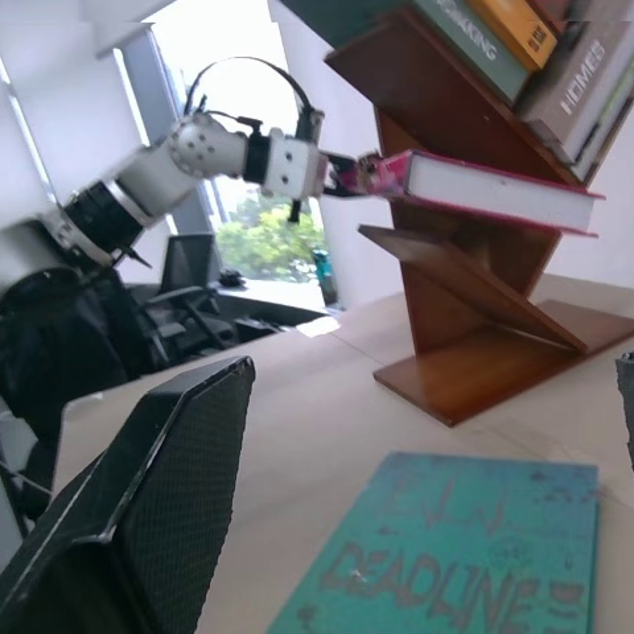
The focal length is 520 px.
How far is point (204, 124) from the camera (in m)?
0.459
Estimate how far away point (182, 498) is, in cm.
6.9
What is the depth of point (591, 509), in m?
0.333
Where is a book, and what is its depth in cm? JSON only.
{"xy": [452, 544], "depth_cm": 32.7}
